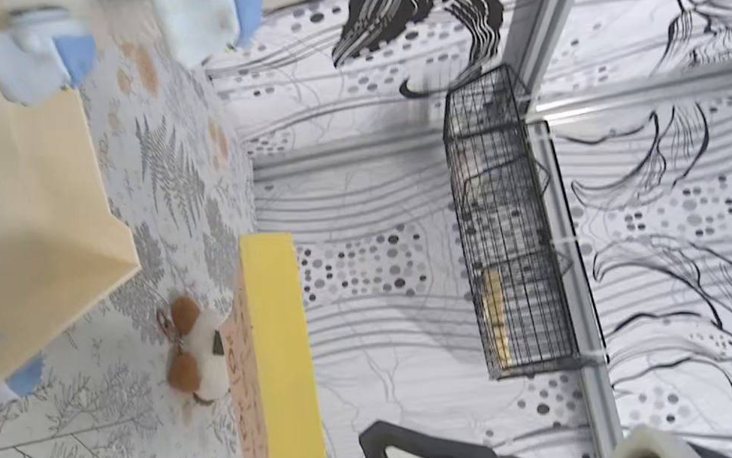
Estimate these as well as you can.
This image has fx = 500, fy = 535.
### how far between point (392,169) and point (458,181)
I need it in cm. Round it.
Approximately 14 cm

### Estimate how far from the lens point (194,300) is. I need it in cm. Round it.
Approximately 43 cm

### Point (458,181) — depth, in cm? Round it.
Approximately 76 cm

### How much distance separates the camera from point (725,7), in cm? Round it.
Approximately 75 cm

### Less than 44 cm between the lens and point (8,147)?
Yes

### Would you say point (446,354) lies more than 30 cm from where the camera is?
Yes

